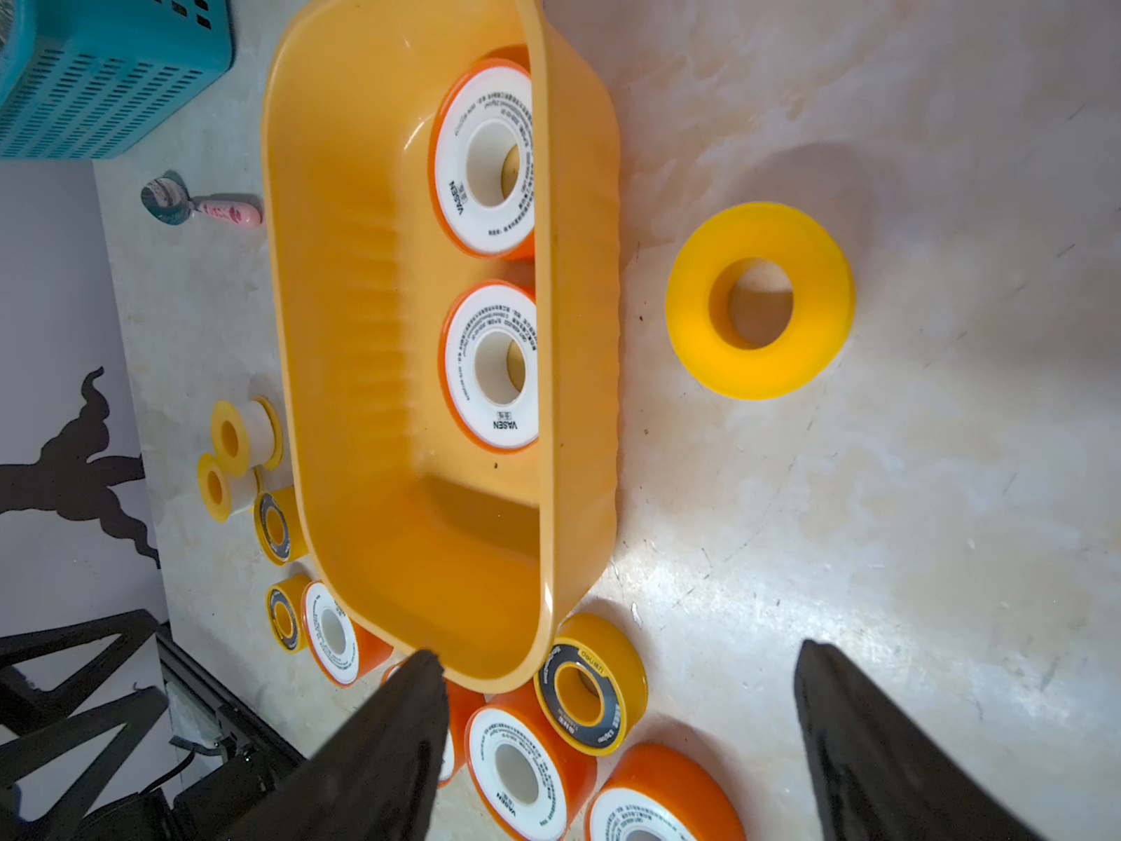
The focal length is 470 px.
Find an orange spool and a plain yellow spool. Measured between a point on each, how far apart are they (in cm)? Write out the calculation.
Orange spool: at (663, 798), depth ≈ 20.2 cm
Plain yellow spool: at (771, 232), depth ≈ 14.5 cm
Difference in the image plane ≈ 20.8 cm
Depth difference = 20.2 - 14.5 = 5.7 cm
Total distance = √(difference in the image plane² + depth difference²) = √(20.8² + 5.7²) = 21.6 cm
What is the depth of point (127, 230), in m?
0.481
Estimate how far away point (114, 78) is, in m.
0.310
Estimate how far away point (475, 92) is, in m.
0.199
